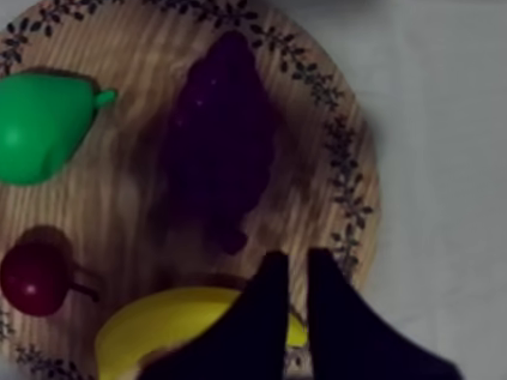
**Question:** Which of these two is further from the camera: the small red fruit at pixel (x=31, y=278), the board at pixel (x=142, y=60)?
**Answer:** The board.

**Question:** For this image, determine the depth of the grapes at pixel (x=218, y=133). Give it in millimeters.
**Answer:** ~248 mm.

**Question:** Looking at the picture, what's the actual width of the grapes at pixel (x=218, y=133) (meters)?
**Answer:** ~0.064 m.

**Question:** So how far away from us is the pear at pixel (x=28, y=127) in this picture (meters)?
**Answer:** ~0.212 m.

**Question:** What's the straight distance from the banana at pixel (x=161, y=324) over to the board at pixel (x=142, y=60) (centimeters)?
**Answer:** ~16.4 cm.

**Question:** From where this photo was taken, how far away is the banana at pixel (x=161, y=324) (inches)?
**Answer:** ~10.1 in.

